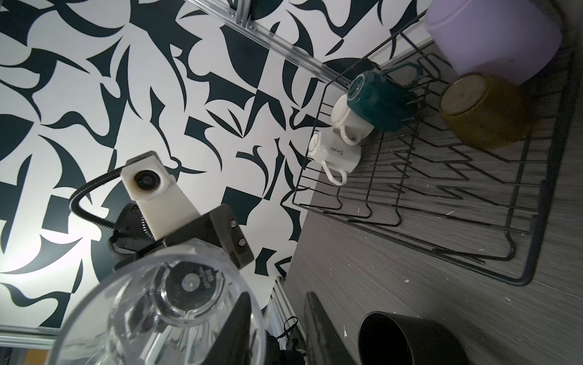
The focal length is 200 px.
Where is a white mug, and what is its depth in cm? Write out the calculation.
Location: (345, 119)
Edge pixels: (334, 105), (363, 138)
Apparent span = sqrt((363 - 334)^2 + (138 - 105)^2) = 44 px
Actual span: about 10.3 cm
Distance from the camera = focal length * actual span / apparent span = 200 * 10.3 / 44 = 46.8 cm
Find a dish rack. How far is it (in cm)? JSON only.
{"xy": [458, 200], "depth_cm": 29.7}
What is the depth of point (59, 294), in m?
0.587
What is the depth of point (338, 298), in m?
0.459
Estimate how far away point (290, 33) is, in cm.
62.0
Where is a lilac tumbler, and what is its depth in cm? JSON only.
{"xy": [495, 37], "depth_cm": 21.8}
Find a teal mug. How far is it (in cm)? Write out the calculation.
Location: (381, 100)
Edge pixels: (349, 88), (415, 100)
Apparent span = sqrt((415 - 349)^2 + (100 - 88)^2) = 67 px
Actual span: about 11.8 cm
Distance from the camera = focal length * actual span / apparent span = 200 * 11.8 / 67 = 35.2 cm
